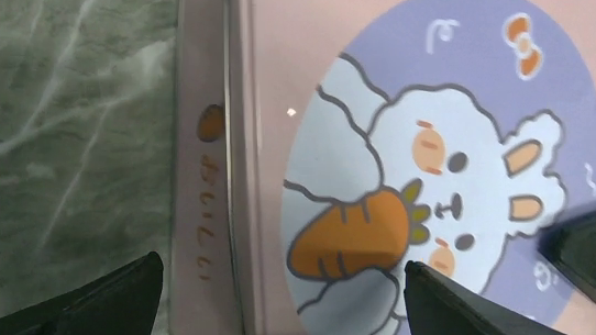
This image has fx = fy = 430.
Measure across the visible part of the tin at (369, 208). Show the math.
Real size ≈ 17.7 cm
Edge pixels: (176, 202), (578, 215)
Apparent size = √((578 - 176)² + (215 - 202)²) = 402 px
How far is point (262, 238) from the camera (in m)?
0.131
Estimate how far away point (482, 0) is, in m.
0.151
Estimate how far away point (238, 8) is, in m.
0.121
